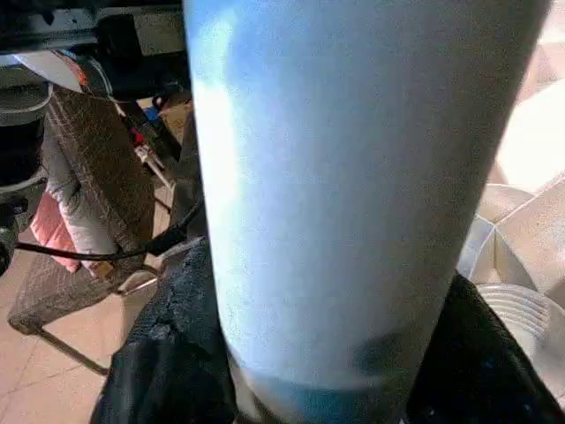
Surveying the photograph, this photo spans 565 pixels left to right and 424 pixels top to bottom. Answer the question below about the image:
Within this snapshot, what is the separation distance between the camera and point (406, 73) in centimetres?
3.9

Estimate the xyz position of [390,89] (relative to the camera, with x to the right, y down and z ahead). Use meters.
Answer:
(0.012, -0.014, 0.040)

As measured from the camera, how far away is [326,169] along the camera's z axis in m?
0.045

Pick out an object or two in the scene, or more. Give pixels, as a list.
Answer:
- threaded socket [516,310]

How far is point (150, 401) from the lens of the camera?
0.053 meters

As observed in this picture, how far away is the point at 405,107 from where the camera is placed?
0.041 m

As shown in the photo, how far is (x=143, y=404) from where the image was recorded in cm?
5.3

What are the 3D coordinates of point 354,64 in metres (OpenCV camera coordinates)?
(0.008, -0.017, 0.039)

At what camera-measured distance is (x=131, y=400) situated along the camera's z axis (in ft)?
0.174

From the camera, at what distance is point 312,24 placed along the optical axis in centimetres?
3.8

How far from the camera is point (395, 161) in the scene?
4.4cm
